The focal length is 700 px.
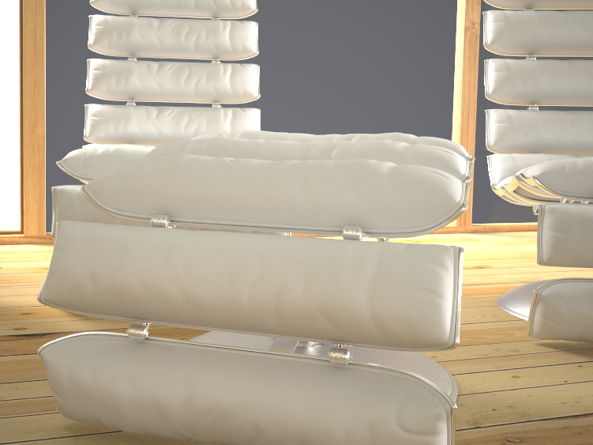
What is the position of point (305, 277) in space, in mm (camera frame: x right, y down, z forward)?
(11, 66, 848)

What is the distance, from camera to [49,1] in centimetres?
255

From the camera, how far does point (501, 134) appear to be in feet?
6.57

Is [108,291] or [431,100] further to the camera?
[431,100]

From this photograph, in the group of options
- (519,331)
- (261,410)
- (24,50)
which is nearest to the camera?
(261,410)

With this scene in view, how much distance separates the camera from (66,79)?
2.61m

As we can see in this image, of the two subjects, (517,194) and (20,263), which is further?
(20,263)

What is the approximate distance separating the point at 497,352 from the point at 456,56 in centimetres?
202

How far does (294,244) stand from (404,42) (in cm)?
240

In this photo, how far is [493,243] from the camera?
2.96 meters

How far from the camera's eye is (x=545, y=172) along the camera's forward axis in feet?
4.92

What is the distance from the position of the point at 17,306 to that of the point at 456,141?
216 cm

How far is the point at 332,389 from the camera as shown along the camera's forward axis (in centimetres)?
87

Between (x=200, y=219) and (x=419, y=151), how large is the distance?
1.17 ft

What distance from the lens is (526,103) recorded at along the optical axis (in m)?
2.08

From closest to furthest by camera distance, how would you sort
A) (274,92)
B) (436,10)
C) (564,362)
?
(564,362) < (274,92) < (436,10)

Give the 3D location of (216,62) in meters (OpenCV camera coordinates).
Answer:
(-0.27, -0.54, 2.35)

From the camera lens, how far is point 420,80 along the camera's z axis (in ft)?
10.3

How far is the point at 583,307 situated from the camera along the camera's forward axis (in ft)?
4.75

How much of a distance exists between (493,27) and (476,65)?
3.75 ft

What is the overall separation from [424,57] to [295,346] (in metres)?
2.24

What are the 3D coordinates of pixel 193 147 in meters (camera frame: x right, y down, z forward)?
(-0.18, -0.13, 1.18)

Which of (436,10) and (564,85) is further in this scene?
(436,10)
